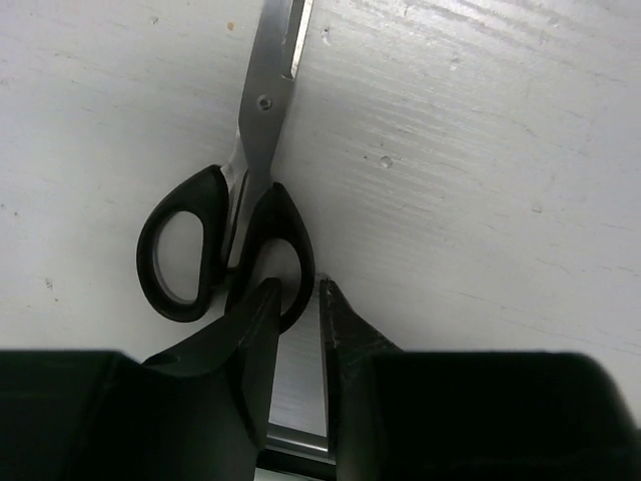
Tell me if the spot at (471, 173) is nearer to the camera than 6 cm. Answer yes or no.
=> no
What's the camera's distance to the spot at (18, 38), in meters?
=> 0.119 m
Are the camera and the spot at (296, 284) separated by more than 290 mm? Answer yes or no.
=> no
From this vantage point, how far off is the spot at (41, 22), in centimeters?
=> 11.7 cm
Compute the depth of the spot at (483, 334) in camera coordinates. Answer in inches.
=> 6.1 in
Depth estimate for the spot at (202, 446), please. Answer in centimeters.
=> 6.6 cm
